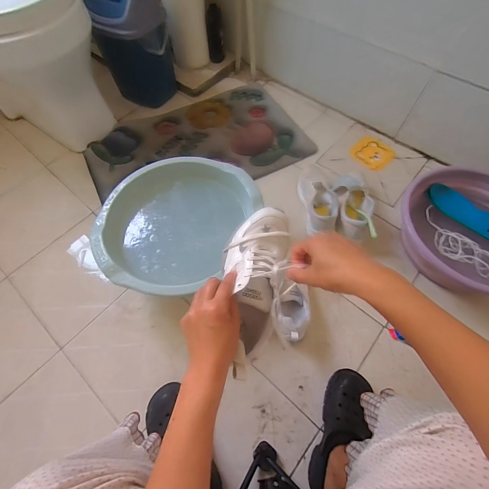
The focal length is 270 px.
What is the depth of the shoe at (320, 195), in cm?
82.9
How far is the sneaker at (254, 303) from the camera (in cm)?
41.6
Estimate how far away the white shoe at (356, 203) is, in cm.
80.8
